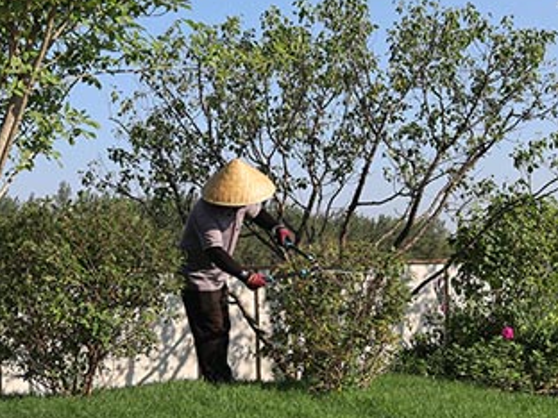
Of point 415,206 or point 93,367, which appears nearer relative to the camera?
point 93,367

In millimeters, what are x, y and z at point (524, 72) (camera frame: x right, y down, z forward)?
(2891, -1612, 11795)

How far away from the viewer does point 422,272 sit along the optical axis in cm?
1141

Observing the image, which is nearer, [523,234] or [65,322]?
[65,322]

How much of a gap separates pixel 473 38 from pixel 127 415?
6.77 metres

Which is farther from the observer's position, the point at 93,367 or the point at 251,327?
the point at 251,327

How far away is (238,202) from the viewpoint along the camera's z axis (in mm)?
8446

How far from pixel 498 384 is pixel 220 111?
4.80 m

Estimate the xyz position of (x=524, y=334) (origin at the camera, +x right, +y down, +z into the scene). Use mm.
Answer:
(2429, 1246, 9834)

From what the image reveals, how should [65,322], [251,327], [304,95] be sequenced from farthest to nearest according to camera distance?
[304,95]
[251,327]
[65,322]

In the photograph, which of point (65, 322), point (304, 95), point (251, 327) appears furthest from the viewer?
point (304, 95)

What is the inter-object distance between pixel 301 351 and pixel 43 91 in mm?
2766

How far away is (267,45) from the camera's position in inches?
451

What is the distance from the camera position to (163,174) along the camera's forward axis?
12303 mm

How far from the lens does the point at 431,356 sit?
9.87 meters

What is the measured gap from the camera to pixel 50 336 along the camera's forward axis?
780 centimetres

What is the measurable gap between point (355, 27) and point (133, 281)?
16.5ft

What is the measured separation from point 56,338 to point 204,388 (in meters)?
1.18

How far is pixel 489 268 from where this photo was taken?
10694 mm

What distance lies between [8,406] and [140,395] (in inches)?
36.7

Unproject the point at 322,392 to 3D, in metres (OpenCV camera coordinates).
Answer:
(0.34, 1.43, 7.85)

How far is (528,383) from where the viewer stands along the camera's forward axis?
343 inches

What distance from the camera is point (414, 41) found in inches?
464
